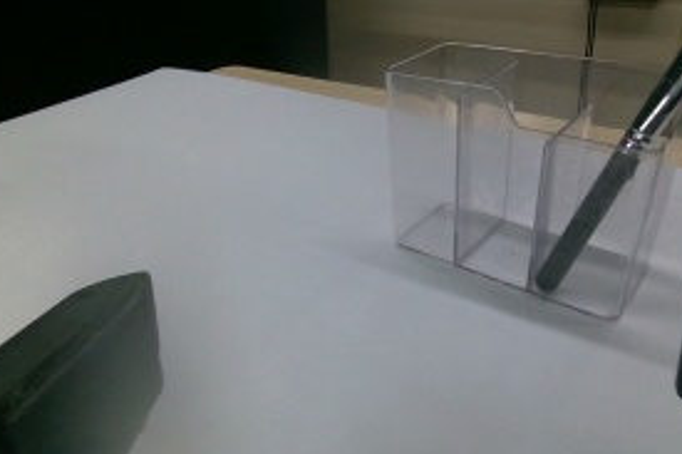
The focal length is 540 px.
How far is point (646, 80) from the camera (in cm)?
24.7
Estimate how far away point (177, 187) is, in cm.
39.3
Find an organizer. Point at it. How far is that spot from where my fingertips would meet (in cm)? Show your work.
Where the fingertips would meet: at (410, 295), depth ≈ 11.2 cm
Organizer: at (509, 117), depth ≈ 22.6 cm
Forward = object depth - fingertip depth = 22.6 - 11.2 = 11.4 cm
Right of the fingertips ≈ 5.1 cm
Down from the fingertips ≈ -6.6 cm
Straight-line distance = sqrt(forward^2 + right^2 + down^2) = sqrt(11.4^2 + 5.1^2 + (-6.6)^2) = 14.1 cm
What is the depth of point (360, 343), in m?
0.249
